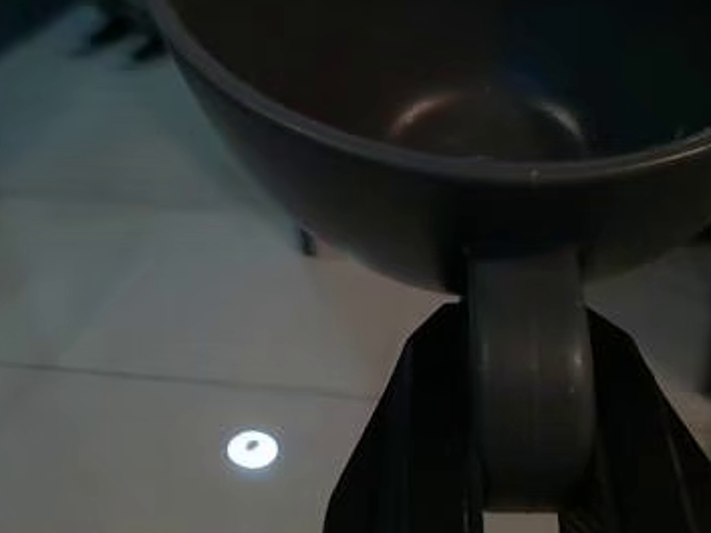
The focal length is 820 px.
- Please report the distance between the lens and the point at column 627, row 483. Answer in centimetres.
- About 7.3 cm.
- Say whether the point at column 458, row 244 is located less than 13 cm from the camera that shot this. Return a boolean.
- True
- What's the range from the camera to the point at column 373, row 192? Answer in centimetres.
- About 7.7 cm.
